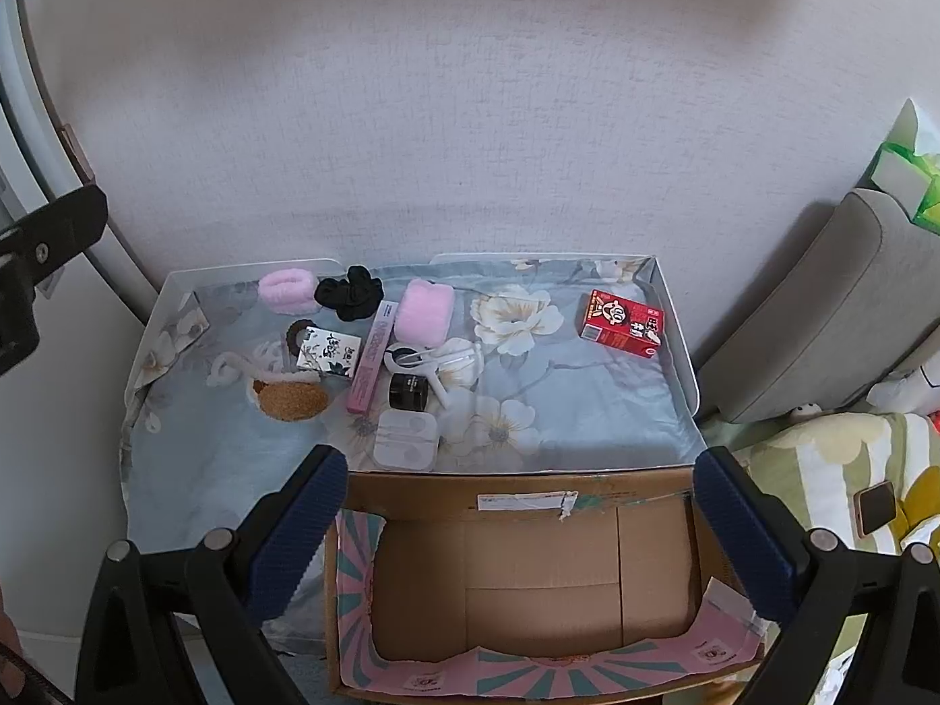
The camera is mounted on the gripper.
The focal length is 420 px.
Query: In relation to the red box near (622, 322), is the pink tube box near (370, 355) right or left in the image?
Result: left
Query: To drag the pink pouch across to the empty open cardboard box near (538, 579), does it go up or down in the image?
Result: down
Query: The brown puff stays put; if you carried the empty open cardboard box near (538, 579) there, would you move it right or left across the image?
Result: left
